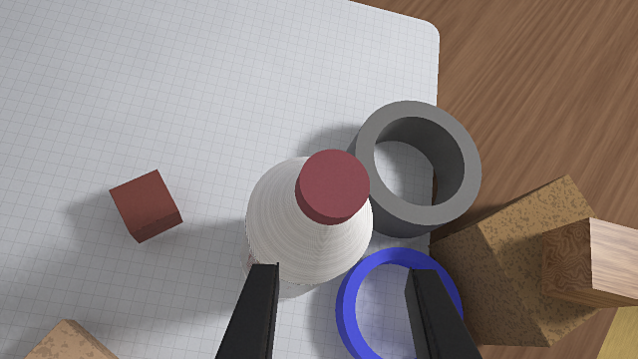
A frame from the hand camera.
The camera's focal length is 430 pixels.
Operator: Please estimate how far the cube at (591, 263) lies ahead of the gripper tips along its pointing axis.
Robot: roughly 91 millimetres
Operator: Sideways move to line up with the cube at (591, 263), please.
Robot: 152 millimetres right
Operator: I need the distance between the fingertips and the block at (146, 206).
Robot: roughly 212 millimetres
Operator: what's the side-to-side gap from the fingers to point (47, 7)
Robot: 245 millimetres left
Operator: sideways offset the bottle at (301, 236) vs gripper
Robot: 16 millimetres left
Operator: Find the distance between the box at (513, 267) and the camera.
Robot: roughly 292 millimetres
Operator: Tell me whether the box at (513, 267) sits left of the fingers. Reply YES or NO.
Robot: NO
